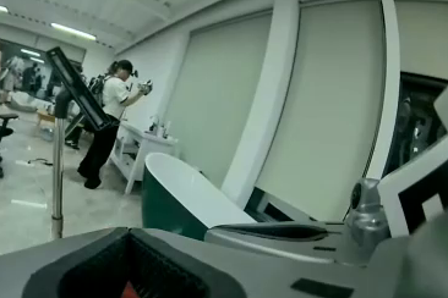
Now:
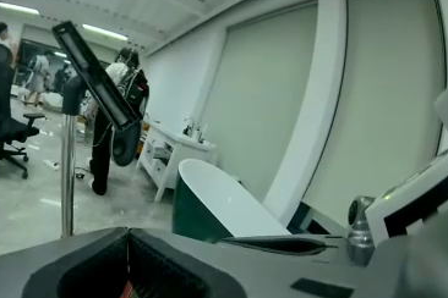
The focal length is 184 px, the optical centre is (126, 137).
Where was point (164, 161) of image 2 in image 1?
[132, 156]
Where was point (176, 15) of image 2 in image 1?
[144, 17]
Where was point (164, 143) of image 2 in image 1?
[132, 139]
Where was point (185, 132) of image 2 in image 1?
[151, 129]
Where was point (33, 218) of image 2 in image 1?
[15, 214]
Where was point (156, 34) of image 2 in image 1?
[123, 35]
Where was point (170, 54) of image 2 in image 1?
[137, 54]
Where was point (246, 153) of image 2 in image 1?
[206, 146]
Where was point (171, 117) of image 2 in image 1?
[138, 115]
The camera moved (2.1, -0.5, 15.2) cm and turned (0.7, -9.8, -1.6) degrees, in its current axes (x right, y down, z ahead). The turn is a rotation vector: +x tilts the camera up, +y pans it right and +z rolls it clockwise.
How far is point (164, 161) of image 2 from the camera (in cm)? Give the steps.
In image 1: (132, 156)
Lens distortion: small
With the camera's turn undone = (132, 156) rotated by (-0.7, 9.8, 1.6) degrees = (163, 159)
Shift in y = 159 - 161 = -2 px, too small to triangulate
Depth by eye ≈ 212.4 cm
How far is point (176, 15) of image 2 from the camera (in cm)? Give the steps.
In image 1: (144, 17)
Lens distortion: too large to triangulate
Depth by eye ≈ 330.3 cm
